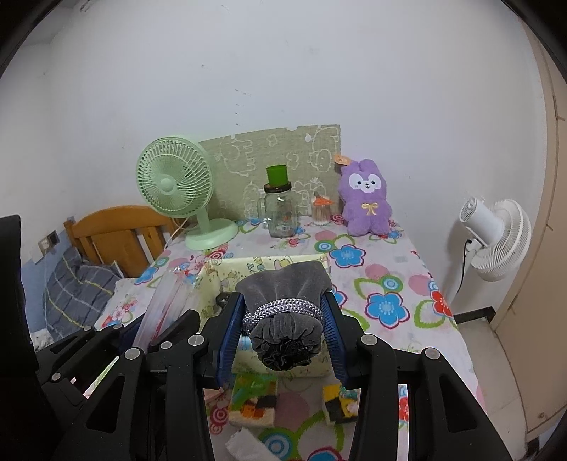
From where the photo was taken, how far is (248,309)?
0.104m

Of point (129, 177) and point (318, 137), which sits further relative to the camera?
point (129, 177)

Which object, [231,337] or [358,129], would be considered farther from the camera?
[358,129]

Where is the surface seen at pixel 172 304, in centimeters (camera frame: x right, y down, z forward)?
(-7.5, 4.3, 13.3)

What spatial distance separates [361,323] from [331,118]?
534 millimetres

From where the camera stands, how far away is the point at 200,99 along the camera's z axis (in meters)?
0.537

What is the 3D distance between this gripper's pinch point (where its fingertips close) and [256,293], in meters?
0.026

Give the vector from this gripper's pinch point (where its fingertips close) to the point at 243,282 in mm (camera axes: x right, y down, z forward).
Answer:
(-23, -14, -8)

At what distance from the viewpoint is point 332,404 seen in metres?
0.194

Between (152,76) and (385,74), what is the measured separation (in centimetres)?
74.6

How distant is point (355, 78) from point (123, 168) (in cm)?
88.3

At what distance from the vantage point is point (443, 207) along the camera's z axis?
0.613m

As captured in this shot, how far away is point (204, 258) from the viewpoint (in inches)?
21.48

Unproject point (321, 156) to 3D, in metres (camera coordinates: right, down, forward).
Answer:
(0.117, -0.254, 0.603)

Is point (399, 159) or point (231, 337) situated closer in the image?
point (231, 337)

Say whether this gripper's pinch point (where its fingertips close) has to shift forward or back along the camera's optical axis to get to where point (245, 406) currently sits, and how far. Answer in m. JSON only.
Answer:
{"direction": "forward", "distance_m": 0.076}

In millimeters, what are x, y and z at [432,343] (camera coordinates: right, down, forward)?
(231, 153, 249)

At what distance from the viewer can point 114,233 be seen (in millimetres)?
807

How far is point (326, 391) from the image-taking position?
210 mm

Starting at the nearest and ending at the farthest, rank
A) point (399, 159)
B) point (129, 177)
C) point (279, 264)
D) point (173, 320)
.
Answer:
point (173, 320)
point (279, 264)
point (399, 159)
point (129, 177)

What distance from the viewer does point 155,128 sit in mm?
589

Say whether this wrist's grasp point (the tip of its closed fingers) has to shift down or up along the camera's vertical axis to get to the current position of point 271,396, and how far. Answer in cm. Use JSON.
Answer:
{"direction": "down", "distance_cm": 14.7}

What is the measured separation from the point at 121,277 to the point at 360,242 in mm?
1063

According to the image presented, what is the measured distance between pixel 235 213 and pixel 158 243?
37.3 cm

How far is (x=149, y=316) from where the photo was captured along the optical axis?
0.116 m

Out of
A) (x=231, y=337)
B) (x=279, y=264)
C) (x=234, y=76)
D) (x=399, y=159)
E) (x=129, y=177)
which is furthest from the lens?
(x=129, y=177)

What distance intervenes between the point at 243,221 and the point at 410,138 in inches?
23.91
